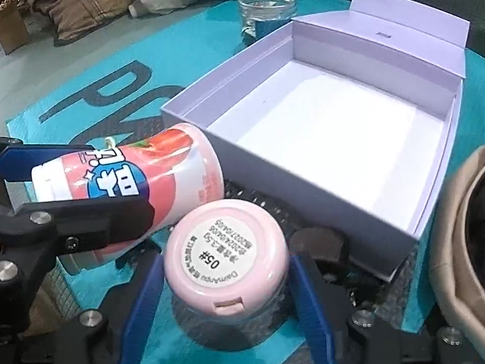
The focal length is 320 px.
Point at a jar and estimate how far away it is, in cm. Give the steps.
Location: (226, 264)
Opposite edges: (188, 305), (267, 211)
Apparent span = √((267 − 188)² + (305 − 211)²) = 123 px
True span ≈ 4.6 cm
Distance = focal length × true span ÷ apparent span = 320 × 4.6 ÷ 123 = 12.0 cm
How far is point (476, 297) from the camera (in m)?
0.137
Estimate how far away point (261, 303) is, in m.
0.106
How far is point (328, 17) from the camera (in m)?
0.392
